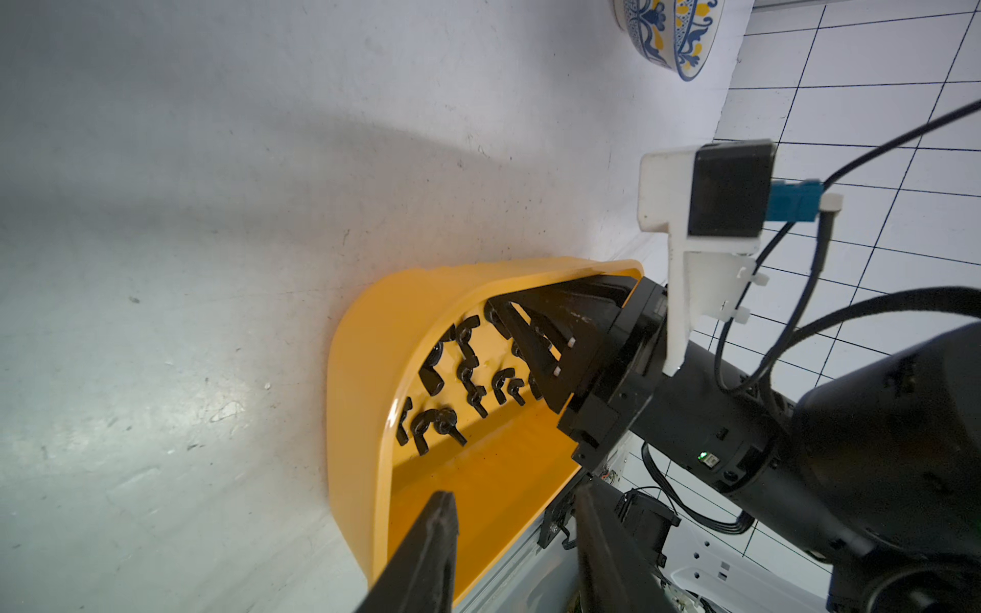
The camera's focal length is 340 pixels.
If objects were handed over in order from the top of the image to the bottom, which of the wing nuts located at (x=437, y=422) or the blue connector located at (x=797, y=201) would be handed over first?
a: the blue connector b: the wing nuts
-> a
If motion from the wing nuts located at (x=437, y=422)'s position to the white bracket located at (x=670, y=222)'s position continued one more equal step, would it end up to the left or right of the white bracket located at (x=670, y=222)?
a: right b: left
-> a
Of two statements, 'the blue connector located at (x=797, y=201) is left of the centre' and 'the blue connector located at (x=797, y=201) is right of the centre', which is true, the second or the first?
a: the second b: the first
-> a
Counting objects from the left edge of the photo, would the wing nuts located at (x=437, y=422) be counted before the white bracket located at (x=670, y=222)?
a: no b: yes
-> b
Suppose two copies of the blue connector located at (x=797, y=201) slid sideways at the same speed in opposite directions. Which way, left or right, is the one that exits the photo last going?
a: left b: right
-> a
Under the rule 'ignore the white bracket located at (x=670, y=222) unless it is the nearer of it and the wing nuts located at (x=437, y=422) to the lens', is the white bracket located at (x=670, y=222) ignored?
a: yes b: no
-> b
